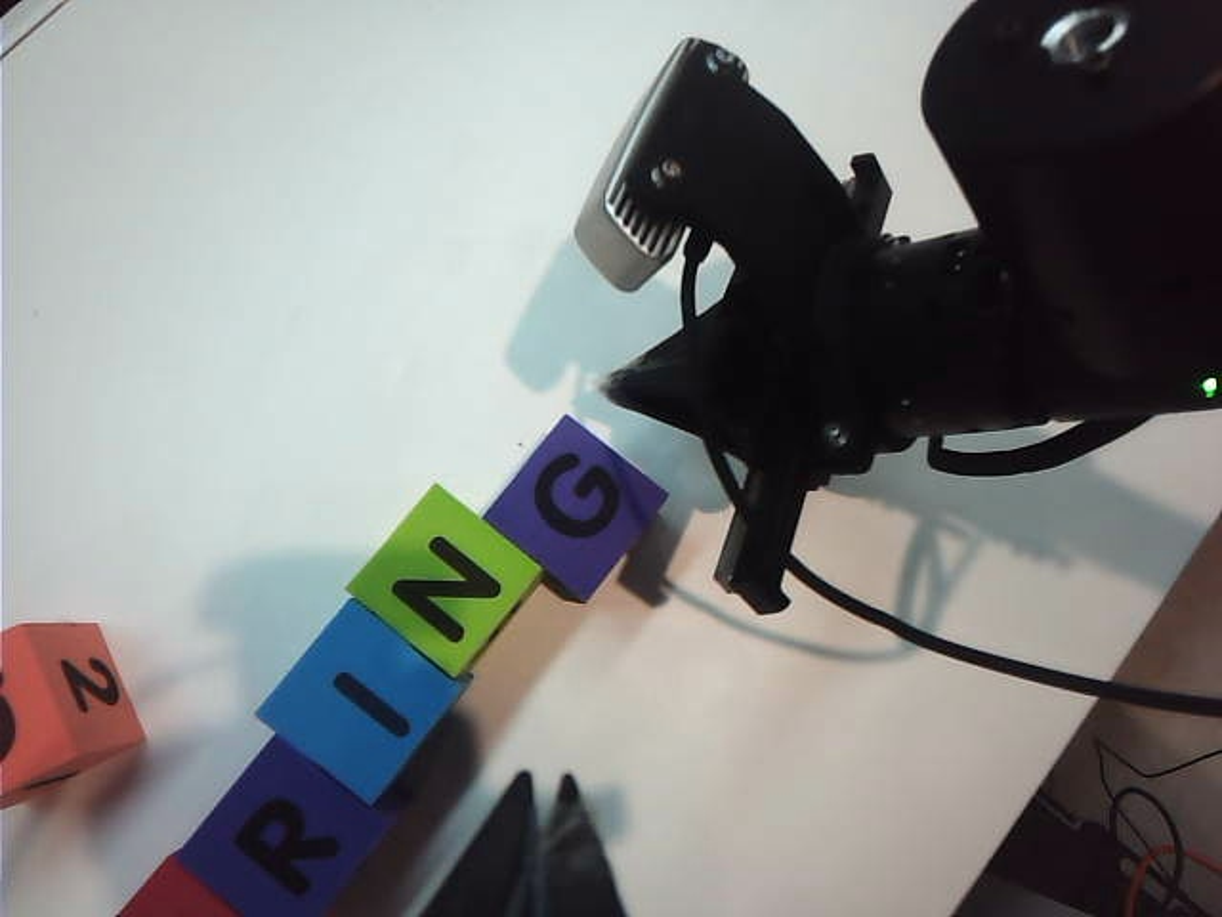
[request] If the image were rotated 180 degrees in its own plane, which side of the blue block at pixel column 363, row 698 would the purple end block at pixel column 579, row 505 be on, left or right?
[A] left
[B] right
[reply] A
[request] In the camera's image, would moving the orange block at pixel column 65, row 705 straight to the left head it toward the blue block at pixel column 363, row 698?
[A] no
[B] yes
[reply] A
[request] Suppose each object is pasted where the other one was. Is the purple end block at pixel column 579, row 505 now to the right or left of the orange block at pixel column 65, row 705?
[A] left
[B] right
[reply] A
[request] If the picture were flipped upside down, would the purple end block at pixel column 579, row 505 be above the blue block at pixel column 363, row 698?
[A] no
[B] yes
[reply] A
